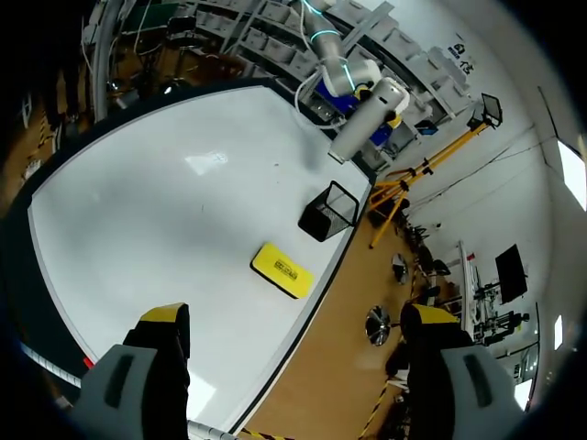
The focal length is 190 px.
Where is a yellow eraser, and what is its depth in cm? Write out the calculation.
Position in the image: (271, 263)
Opposite edges: (257, 252), (309, 290)
Apparent span = √((309 − 257)² + (290 − 252)²) = 64 px
True span ≈ 11.3 cm
Distance from the camera = focal length × true span ÷ apparent span = 190 × 11.3 ÷ 64 = 33.5 cm
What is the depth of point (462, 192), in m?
1.84
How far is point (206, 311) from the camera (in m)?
0.25
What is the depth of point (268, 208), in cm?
39.1
